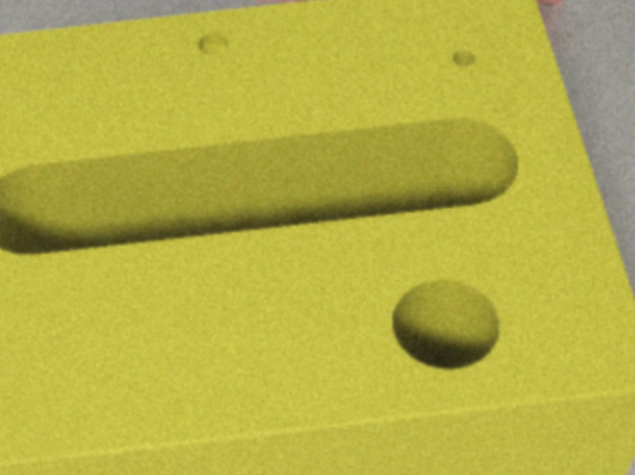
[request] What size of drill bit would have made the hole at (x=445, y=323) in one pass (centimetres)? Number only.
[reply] 2
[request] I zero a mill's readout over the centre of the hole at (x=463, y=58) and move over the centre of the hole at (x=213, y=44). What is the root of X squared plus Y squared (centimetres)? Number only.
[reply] 6
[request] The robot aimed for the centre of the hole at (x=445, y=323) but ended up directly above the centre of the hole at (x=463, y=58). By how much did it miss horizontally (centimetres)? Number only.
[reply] 7
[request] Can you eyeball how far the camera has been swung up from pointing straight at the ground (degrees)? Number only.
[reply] 37
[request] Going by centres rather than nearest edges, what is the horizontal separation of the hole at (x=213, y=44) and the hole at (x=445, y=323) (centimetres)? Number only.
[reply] 9
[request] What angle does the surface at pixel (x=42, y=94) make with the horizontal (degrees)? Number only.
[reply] 0
